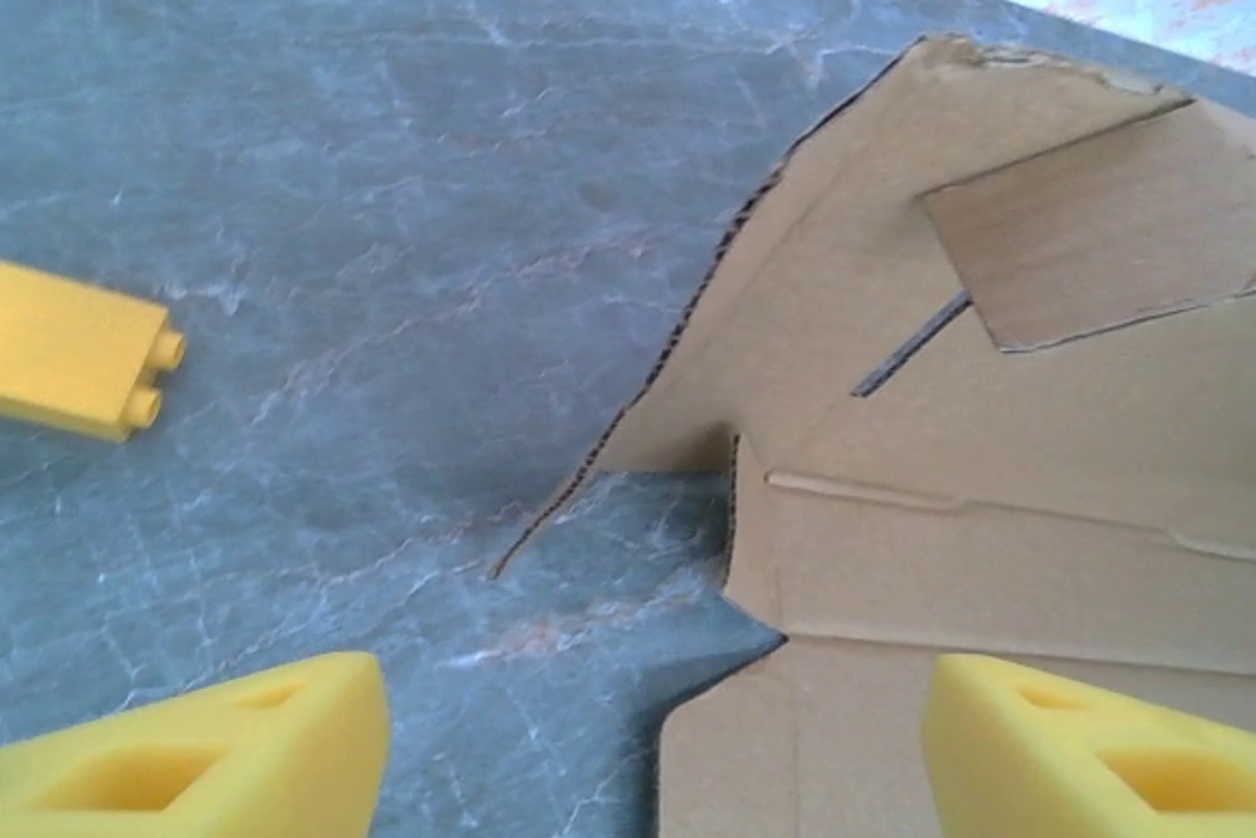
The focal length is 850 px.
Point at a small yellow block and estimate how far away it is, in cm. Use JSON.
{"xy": [59, 351], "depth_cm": 19.5}
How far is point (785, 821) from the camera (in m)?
0.232
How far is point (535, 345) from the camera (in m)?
0.260
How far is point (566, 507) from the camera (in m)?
0.244
